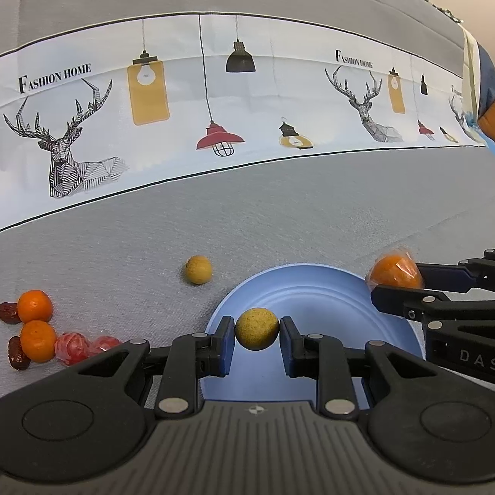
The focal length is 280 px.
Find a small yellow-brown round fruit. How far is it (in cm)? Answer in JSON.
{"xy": [257, 327], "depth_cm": 14.2}
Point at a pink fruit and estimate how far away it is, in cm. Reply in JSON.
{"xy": [71, 346], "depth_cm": 18.5}
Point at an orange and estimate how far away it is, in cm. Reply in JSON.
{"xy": [37, 337], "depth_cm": 17.9}
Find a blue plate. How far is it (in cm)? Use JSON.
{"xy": [324, 299], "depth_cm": 27.3}
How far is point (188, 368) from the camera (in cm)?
7.9
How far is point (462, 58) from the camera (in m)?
0.680
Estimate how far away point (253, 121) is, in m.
0.465
